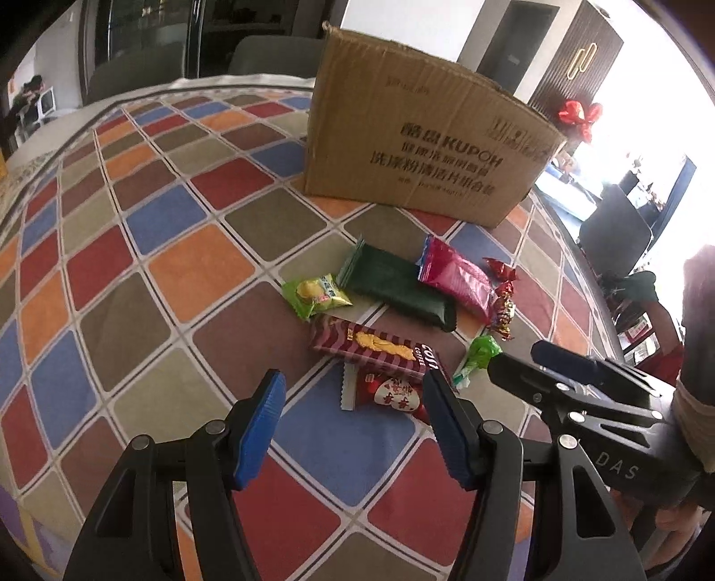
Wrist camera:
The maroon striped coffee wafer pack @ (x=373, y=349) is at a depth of 155 mm.
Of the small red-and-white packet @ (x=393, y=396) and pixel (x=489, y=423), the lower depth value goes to pixel (x=489, y=423).
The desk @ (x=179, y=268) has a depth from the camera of 173 mm.
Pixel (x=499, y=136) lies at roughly 180 mm from the camera.
